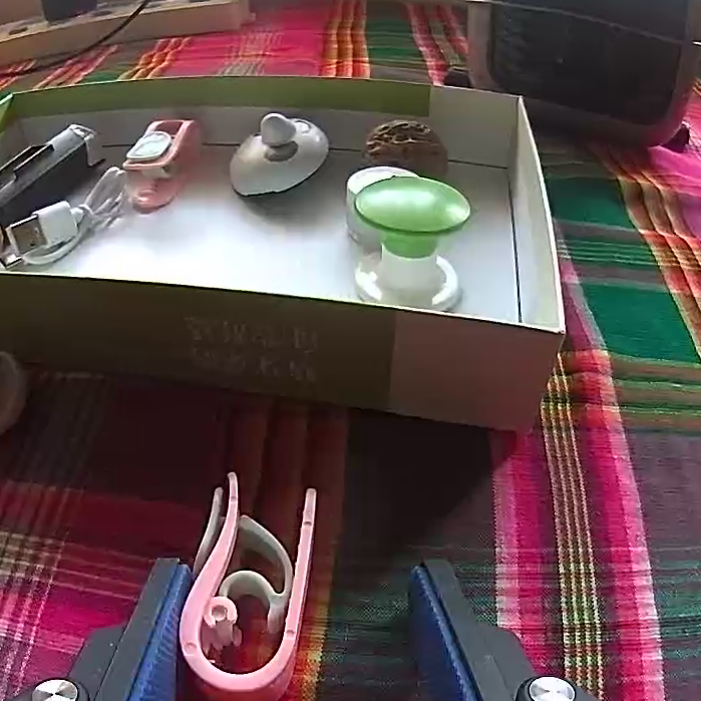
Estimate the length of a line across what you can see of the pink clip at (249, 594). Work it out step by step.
Real size ≈ 2.2 cm
Endpoints: (191, 584), (303, 604)
Size in the image = sqrt((303 - 191)^2 + (604 - 584)^2) = 114 px
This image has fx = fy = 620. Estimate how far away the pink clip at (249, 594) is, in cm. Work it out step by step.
Depth = focal length * real size / size in the image = 620 * 2.2 / 114 = 12.0 cm
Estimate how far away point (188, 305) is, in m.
0.14
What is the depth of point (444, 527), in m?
0.14
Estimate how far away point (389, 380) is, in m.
0.15
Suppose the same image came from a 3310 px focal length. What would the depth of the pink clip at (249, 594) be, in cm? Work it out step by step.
Depth = focal length * real size / size in the image = 3310 * 2.2 / 114 = 63.9 cm
